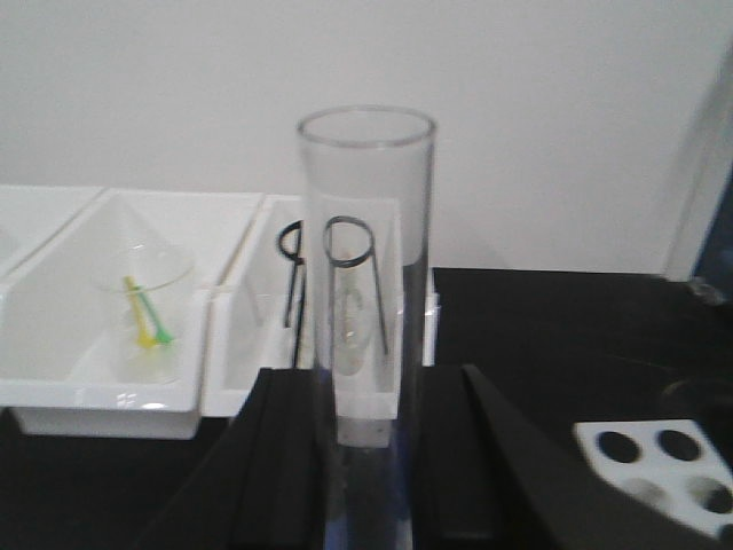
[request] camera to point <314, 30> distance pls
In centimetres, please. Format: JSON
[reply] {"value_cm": 54.3}
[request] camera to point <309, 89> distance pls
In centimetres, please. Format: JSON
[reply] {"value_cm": 57.1}
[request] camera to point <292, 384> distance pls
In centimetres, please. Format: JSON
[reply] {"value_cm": 10.9}
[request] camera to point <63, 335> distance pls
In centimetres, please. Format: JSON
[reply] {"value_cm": 47.8}
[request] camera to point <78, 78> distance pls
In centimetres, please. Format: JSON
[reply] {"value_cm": 57.5}
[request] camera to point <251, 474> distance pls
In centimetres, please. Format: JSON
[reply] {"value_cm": 8.2}
